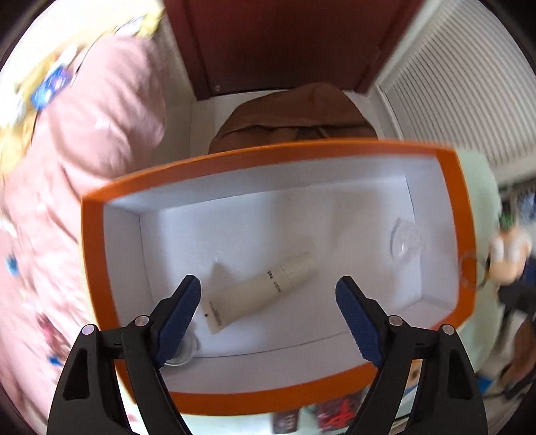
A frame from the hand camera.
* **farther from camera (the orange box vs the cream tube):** the cream tube
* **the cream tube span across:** 2 centimeters
